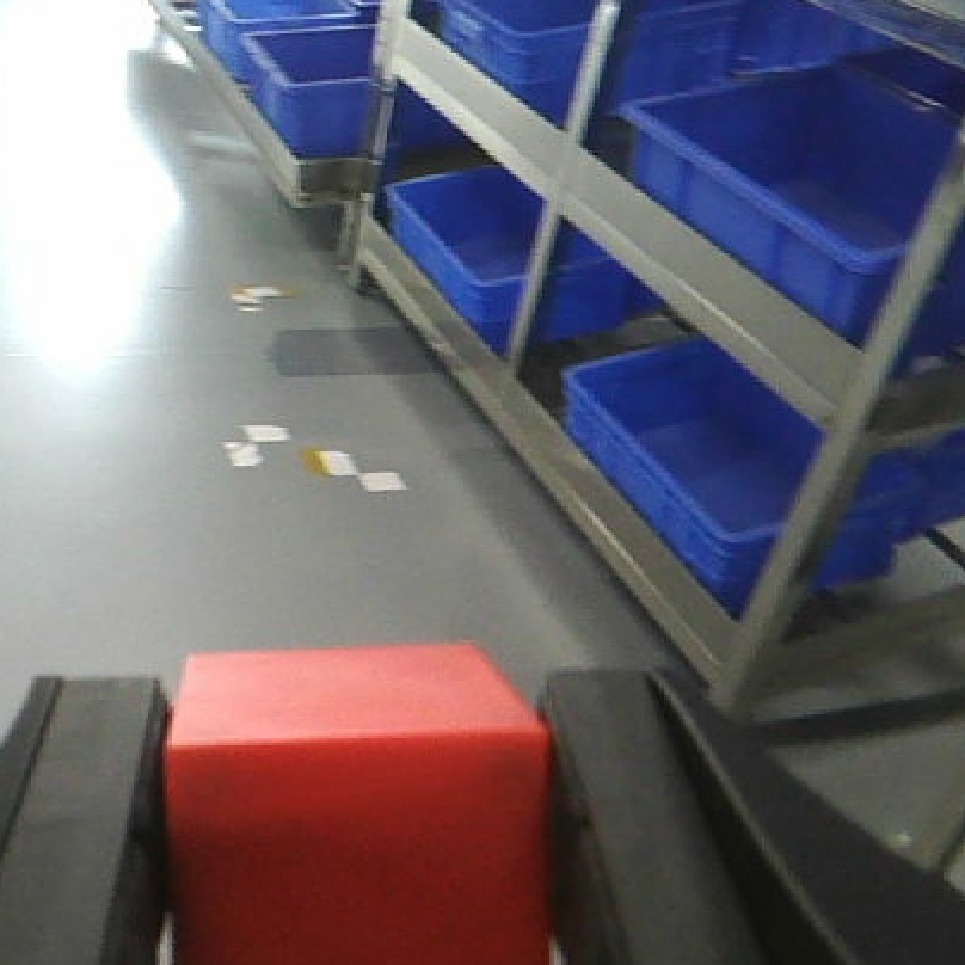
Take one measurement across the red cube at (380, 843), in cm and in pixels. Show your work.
Physical size ≈ 3.2 cm
Opposite edges: (171, 845), (546, 842)
Apparent size = √((546 − 171)² + (845 − 842)²) = 375 px
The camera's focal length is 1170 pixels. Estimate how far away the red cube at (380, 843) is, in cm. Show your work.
Distance from the camera = focal length × physical size ÷ apparent size = 1170 × 3.2 ÷ 375 = 10.0 cm
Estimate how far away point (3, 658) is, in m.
1.471
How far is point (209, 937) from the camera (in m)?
0.103
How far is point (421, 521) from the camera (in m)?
1.861
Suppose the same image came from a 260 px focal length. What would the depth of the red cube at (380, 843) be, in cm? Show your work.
Distance from the camera = focal length × physical size ÷ apparent size = 260 × 3.2 ÷ 375 = 2.2 cm
